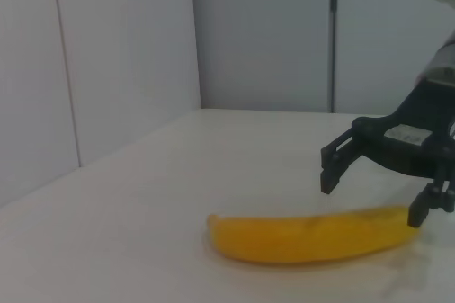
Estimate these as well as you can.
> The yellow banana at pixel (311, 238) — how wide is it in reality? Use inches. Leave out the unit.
1.4
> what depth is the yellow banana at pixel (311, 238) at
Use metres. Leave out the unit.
0.436
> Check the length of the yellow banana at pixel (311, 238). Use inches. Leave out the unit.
6.7
